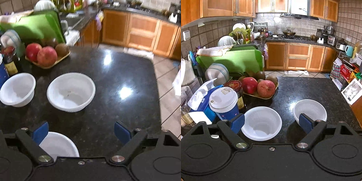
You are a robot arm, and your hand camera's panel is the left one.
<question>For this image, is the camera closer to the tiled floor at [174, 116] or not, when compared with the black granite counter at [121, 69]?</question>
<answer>No.</answer>
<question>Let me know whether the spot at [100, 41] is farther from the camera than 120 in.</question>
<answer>No.</answer>
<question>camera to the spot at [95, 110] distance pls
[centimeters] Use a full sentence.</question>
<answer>In this image, the depth of the spot at [95, 110] is roughly 35.3 cm.</answer>
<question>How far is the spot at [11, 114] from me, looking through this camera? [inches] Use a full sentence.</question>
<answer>From the viewpoint of this photo, the spot at [11, 114] is 13.2 in away.</answer>
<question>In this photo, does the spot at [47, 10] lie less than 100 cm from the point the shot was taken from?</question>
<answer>Yes.</answer>
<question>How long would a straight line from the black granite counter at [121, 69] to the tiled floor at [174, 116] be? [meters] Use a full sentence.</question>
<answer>In the real scene, the black granite counter at [121, 69] and the tiled floor at [174, 116] are separated by 1.464 m, point to point.</answer>
